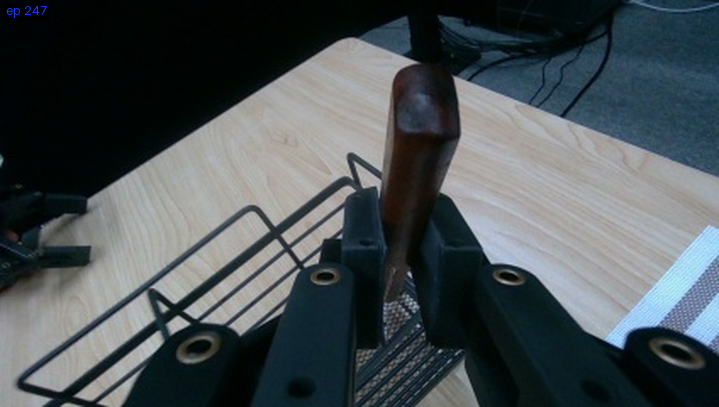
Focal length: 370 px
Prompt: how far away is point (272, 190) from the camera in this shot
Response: Seen from the camera, point (272, 190) lies at a depth of 15 inches.

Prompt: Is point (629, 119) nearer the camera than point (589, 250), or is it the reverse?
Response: Depth-wise, of point (629, 119) and point (589, 250), the nearer is point (589, 250).

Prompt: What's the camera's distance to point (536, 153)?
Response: From the viewpoint of this photo, point (536, 153) is 13 inches away.

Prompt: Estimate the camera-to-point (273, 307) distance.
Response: Point (273, 307) has a depth from the camera of 11 inches.

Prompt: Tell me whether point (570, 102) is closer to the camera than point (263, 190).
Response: No

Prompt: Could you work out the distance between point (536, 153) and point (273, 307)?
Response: Point (273, 307) lies at a distance from point (536, 153) of about 10 inches.

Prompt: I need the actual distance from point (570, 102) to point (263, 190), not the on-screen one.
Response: The Euclidean distance from point (570, 102) to point (263, 190) measures 47 inches.

